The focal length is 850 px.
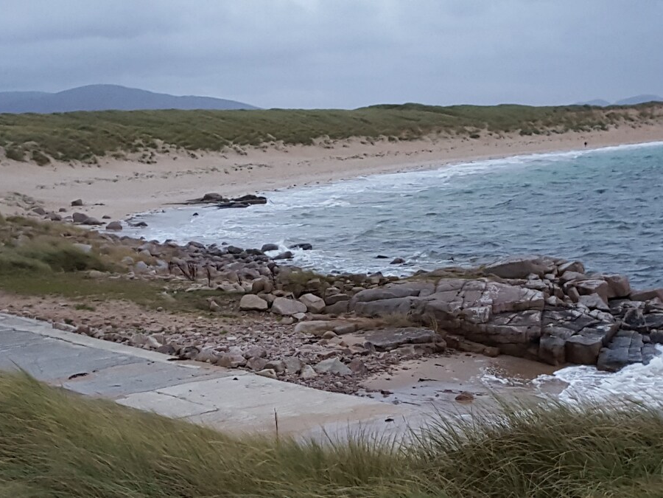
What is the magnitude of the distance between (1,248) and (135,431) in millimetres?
12489

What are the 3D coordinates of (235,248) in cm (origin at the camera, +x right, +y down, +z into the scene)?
(-229, -2, 2031)

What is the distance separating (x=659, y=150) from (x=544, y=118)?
55.3 ft

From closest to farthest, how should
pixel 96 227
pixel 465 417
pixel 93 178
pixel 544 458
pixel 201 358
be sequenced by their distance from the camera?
pixel 544 458 → pixel 465 417 → pixel 201 358 → pixel 96 227 → pixel 93 178

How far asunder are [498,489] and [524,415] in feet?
2.10

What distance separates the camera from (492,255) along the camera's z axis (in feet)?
63.8

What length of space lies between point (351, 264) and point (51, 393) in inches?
530

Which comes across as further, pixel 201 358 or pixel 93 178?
pixel 93 178

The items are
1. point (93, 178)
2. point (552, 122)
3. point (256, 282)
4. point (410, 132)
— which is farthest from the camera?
point (552, 122)

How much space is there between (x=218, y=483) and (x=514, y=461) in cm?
149

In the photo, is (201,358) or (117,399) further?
(201,358)

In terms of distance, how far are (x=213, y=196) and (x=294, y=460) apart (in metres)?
28.0

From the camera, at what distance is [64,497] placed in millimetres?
4132

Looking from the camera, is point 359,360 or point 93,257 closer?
point 359,360

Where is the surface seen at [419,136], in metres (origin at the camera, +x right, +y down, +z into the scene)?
(6.37, -8.16, 61.62)

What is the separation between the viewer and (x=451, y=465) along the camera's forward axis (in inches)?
174

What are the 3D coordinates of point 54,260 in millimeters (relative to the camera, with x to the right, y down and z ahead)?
(-4990, 199, 15440)

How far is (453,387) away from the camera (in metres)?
9.02

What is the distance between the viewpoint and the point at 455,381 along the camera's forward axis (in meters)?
9.37

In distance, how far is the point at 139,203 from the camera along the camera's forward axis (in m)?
31.1

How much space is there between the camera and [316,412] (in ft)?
21.3

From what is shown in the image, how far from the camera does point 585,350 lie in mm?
10372

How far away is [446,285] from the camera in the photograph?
12.7m
